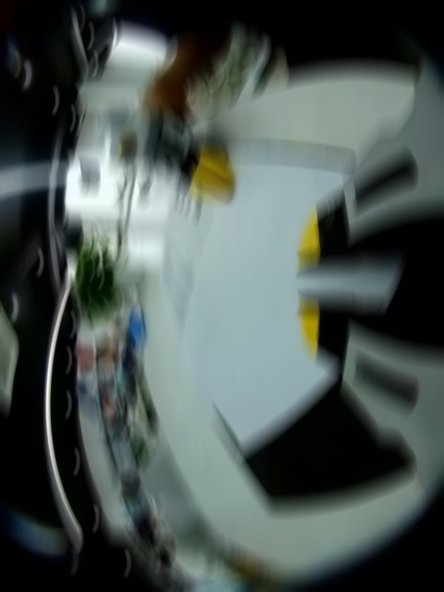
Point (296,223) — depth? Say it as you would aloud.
Twelve centimetres
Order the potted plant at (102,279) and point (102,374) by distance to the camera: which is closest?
The potted plant at (102,279)
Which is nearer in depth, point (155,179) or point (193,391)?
Point (193,391)
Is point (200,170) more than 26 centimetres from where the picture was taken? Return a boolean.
False
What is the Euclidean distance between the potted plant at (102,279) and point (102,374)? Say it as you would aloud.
Four hundred ninety centimetres
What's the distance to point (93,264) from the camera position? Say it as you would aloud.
Sixty-two centimetres
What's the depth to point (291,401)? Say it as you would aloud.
Thirteen centimetres
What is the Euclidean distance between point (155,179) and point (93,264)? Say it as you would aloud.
Thirty-eight centimetres
